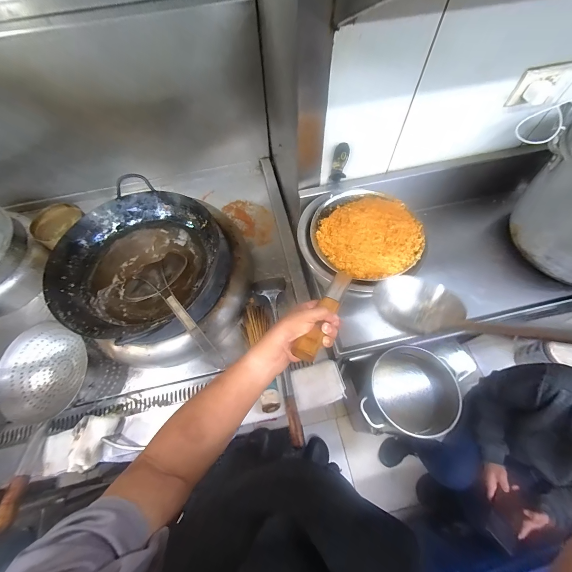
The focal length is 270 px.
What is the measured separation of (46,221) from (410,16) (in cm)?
109.2

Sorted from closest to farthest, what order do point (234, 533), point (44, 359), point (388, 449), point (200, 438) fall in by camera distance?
point (234, 533), point (200, 438), point (44, 359), point (388, 449)

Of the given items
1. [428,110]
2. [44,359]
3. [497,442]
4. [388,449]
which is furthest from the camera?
[388,449]

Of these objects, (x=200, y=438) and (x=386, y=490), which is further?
(x=386, y=490)

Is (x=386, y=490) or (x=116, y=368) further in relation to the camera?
(x=386, y=490)

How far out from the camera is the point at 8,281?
797 millimetres

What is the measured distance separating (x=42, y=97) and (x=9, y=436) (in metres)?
0.917

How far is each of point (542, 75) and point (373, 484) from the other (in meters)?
1.530

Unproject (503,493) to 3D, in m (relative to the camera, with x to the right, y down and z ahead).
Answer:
(0.627, 0.598, 0.767)

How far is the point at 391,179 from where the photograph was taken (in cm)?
72.3

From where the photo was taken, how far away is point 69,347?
75.9 centimetres

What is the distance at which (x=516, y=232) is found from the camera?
0.729 metres

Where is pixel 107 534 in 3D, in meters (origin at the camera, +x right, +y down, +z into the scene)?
(-0.157, 0.219, 0.235)

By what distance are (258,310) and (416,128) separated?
0.612m

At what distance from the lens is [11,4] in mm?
698

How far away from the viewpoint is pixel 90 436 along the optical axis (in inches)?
23.73

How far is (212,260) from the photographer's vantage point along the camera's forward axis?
72.1 centimetres

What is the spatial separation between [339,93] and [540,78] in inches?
17.83

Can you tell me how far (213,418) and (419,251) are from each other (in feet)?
1.711

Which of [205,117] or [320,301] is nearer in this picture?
[320,301]

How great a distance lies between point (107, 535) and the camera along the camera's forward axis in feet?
0.770

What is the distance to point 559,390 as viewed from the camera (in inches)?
27.29

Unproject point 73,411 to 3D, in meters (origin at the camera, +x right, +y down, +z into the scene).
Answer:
(-0.579, 0.342, 0.728)
